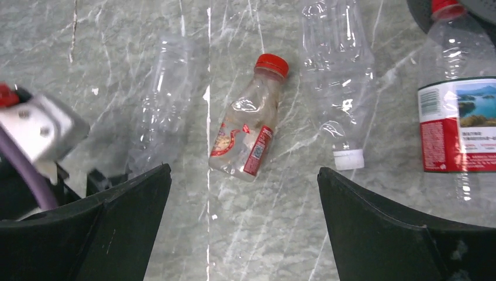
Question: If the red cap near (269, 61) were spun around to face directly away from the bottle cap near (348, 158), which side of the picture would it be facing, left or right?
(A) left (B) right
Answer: A

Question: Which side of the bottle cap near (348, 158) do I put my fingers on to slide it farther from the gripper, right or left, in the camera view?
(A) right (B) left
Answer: B

